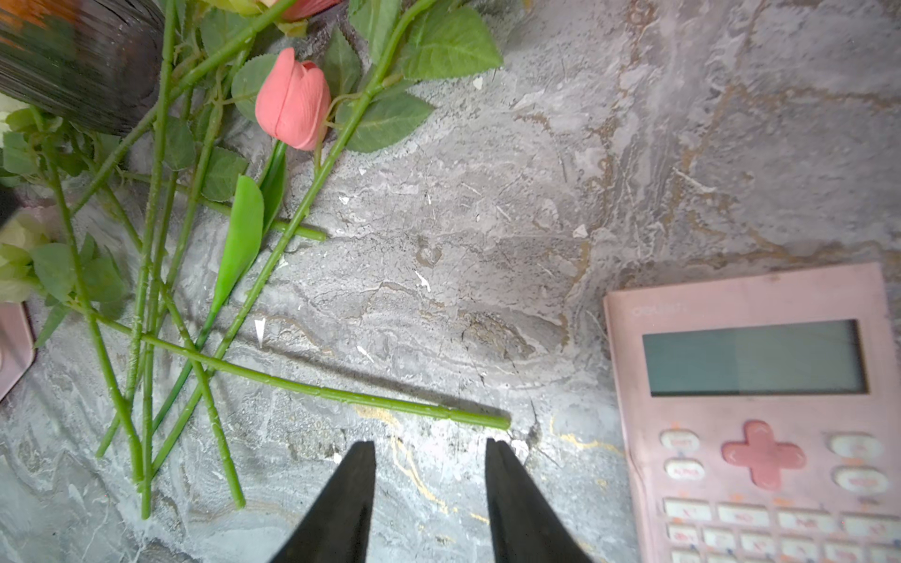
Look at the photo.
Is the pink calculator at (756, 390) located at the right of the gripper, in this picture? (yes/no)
Yes.
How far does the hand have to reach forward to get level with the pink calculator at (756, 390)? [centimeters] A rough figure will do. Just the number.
2
